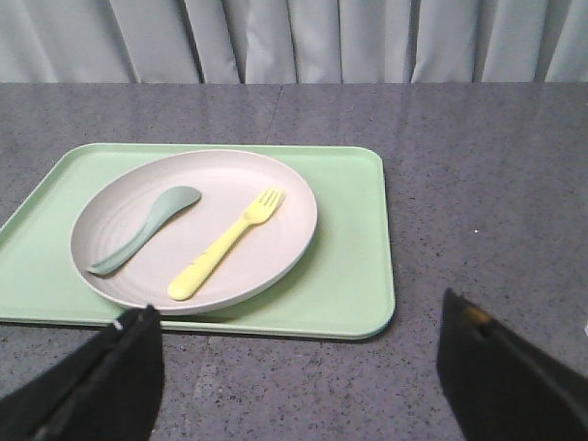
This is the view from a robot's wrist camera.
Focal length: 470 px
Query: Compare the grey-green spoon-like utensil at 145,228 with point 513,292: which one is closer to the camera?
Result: Point 513,292.
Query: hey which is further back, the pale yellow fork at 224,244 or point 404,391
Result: The pale yellow fork at 224,244.
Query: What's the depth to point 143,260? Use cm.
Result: About 44.0 cm.
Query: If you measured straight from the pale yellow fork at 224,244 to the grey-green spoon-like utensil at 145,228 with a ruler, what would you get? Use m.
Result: About 0.084 m.
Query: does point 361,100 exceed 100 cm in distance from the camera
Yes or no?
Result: No.
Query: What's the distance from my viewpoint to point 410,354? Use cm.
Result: About 35.9 cm.
